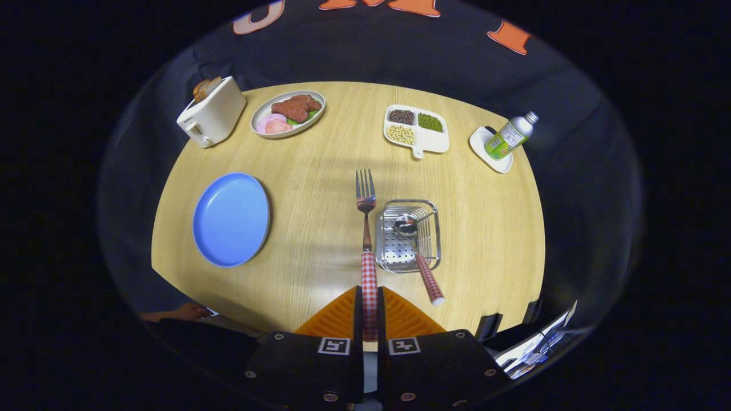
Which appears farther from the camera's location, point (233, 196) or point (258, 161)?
point (258, 161)

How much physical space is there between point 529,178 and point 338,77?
736 millimetres

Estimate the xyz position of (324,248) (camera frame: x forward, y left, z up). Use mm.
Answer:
(306, 77, -68)

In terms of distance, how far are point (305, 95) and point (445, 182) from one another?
0.450 metres

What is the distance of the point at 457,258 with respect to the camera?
1.006 feet

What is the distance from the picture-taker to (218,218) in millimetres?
298

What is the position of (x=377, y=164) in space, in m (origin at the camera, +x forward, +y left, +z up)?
(0.361, -0.014, 0.110)

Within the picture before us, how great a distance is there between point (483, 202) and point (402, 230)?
0.198 m

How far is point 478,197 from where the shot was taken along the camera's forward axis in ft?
1.136

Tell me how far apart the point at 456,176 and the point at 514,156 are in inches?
9.94

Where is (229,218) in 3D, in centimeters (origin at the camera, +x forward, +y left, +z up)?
(30.3, 28.6, -1.3)

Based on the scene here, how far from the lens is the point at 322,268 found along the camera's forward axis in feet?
0.969

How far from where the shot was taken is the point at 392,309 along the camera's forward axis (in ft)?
0.333

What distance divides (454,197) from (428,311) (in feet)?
0.826

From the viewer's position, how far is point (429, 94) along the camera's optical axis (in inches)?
18.07

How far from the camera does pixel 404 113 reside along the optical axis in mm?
397

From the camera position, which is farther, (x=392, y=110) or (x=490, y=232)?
(x=392, y=110)

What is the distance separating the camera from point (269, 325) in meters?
0.256

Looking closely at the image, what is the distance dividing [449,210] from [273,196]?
340 mm

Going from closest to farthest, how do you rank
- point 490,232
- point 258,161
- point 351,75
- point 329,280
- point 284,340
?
point 284,340 < point 329,280 < point 490,232 < point 258,161 < point 351,75

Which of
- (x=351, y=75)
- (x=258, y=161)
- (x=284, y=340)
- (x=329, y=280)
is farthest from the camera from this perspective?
(x=351, y=75)

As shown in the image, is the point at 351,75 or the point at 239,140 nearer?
the point at 239,140

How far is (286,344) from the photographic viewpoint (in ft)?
0.186
